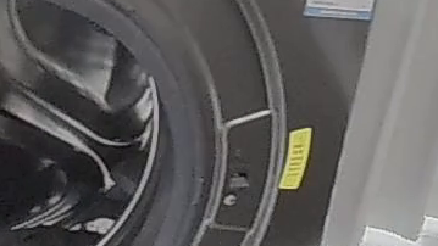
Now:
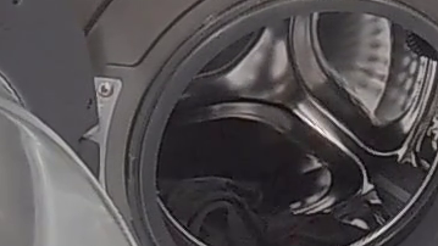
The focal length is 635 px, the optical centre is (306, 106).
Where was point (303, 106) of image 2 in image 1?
[14, 100]
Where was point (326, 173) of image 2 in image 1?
[60, 173]
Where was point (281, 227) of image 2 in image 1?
out of view
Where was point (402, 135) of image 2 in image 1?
[139, 122]
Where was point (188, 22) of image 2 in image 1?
out of view
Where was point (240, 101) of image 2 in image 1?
out of view
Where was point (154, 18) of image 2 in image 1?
out of view
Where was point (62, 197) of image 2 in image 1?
out of view
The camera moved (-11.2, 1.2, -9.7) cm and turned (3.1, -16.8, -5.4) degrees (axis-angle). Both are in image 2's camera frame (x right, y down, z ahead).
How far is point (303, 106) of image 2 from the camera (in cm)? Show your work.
In image 1: (14, 100)
Lens distortion: too large to triangulate
Estimated depth ~ 83.3 cm
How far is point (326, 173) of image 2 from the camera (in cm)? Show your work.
In image 1: (60, 173)
Lens distortion: too large to triangulate
Estimated depth ~ 89.6 cm
